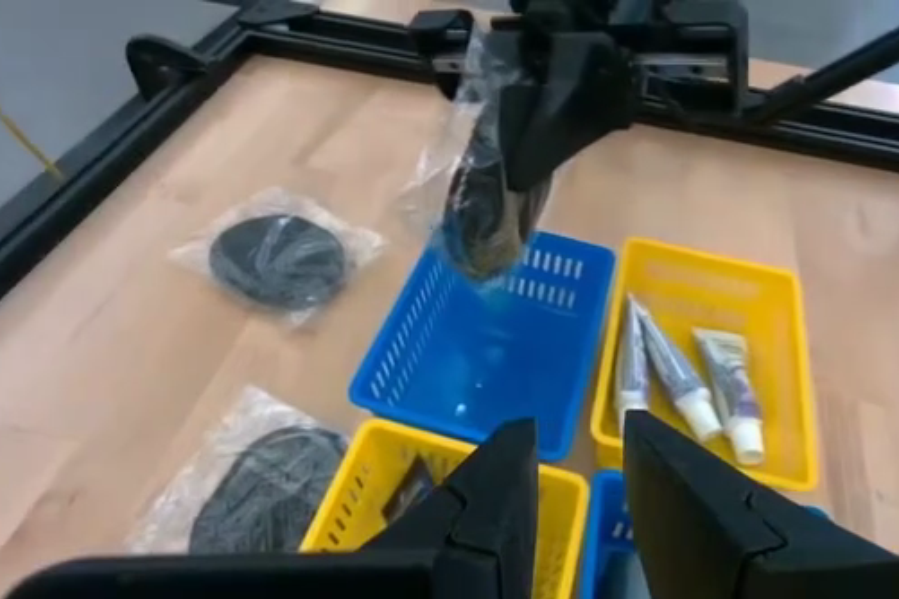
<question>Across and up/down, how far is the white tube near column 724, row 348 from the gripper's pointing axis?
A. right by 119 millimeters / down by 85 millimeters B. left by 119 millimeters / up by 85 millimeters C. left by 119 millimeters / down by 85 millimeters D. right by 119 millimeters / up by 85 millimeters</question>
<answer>A</answer>
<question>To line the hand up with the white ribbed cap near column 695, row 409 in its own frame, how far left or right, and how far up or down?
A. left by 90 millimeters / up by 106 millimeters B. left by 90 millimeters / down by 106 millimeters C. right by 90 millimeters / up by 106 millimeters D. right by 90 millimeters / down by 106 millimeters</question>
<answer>D</answer>
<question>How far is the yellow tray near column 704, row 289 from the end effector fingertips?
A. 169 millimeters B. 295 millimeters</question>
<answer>B</answer>
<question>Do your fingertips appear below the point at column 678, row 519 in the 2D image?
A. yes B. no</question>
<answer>B</answer>
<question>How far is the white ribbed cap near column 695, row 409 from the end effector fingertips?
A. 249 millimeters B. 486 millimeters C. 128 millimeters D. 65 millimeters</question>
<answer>A</answer>
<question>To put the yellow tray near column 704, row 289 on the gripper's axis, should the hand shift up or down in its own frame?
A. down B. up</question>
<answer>A</answer>
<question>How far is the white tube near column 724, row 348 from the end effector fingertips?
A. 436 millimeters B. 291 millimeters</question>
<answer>B</answer>
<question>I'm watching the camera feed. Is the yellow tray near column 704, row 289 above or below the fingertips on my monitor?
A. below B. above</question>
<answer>B</answer>
